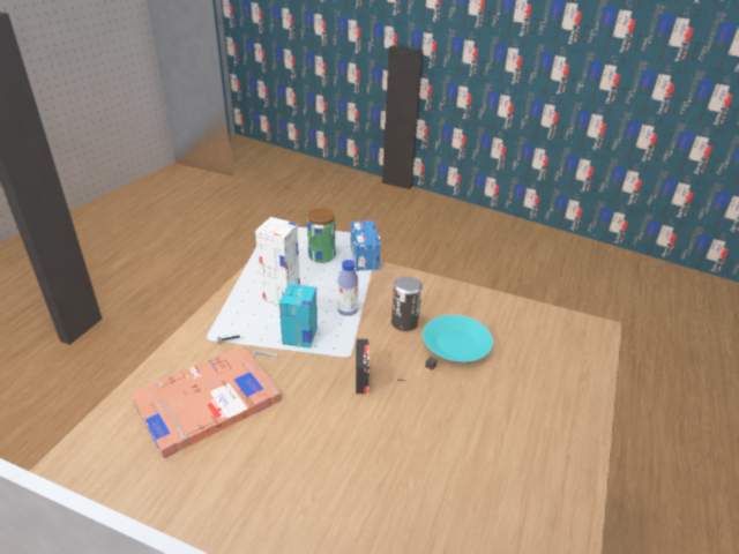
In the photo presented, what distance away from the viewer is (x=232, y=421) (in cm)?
114.3

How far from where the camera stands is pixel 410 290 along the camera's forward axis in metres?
1.320

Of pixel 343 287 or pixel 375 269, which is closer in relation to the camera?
pixel 343 287

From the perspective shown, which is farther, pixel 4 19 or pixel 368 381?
pixel 4 19

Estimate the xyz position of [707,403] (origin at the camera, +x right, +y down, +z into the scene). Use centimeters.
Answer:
(145.2, 54.4, 250.2)

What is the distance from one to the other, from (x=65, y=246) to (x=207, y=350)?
153.1 centimetres

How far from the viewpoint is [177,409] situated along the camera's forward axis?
114.4 cm

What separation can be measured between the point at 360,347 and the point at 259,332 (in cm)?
28.0

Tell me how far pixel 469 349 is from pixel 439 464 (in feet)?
1.078

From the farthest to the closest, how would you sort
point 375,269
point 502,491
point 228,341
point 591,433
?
point 375,269
point 228,341
point 591,433
point 502,491

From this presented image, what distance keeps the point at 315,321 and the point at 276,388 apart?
211 millimetres

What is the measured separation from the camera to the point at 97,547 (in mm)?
821

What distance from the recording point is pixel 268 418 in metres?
1.163

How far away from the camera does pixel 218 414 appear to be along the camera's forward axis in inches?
44.71

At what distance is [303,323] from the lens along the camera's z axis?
4.226 feet

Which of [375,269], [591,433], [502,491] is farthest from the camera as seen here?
[375,269]

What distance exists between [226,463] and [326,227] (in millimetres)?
680

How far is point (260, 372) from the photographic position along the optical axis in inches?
48.52

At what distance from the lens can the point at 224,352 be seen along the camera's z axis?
131.1 cm

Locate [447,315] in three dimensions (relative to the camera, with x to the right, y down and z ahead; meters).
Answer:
(0.189, 0.094, 1.408)

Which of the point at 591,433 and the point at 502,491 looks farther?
the point at 591,433

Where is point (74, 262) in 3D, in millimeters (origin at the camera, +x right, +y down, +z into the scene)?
(-1298, -64, 2561)

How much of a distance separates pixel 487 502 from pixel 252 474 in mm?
424
